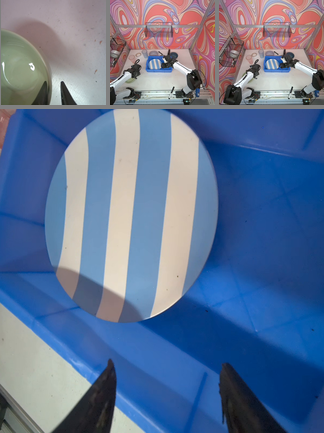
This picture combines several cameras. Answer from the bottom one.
[INFO] the blue-white striped plate at [129, 216] left or right of hand: Left
[INFO] Hand cam up/down from the gripper axis for the blue-white striped plate at [129, 216]: Up
[INFO] end effector to the blue-white striped plate at [129, 216] axial: 12.9 centimeters
